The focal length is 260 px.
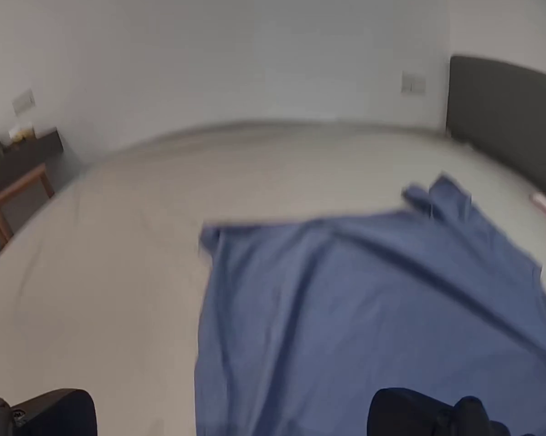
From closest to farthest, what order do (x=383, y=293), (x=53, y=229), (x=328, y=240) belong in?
(x=383, y=293) → (x=328, y=240) → (x=53, y=229)

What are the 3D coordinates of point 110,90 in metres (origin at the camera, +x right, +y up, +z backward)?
(-0.793, 0.708, -1.076)

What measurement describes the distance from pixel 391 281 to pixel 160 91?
1.296 metres

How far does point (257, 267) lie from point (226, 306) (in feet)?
0.278

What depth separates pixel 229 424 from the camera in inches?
7.56

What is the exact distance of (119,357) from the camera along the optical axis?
0.250 m

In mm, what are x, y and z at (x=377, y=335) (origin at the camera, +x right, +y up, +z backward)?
(132, -136, -281)

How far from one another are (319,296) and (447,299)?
201mm

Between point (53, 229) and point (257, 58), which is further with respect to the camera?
point (257, 58)

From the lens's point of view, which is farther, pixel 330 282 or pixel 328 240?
pixel 328 240

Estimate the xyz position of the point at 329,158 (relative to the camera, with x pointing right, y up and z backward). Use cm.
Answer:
(19.0, 20.3, -85.6)

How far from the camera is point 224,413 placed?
0.202 metres

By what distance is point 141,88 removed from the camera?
1.112m

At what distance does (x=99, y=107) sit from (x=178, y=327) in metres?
1.353

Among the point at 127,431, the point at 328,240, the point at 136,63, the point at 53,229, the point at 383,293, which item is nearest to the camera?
the point at 127,431

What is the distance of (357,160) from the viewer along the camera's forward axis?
842 mm

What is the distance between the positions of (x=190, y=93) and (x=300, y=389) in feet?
4.318

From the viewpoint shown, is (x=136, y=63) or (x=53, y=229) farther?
(x=136, y=63)

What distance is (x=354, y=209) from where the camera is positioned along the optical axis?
553mm

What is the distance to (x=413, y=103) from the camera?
1.328 m

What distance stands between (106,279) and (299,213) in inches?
15.48

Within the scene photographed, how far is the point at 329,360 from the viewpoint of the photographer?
258mm

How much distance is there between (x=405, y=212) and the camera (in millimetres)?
529
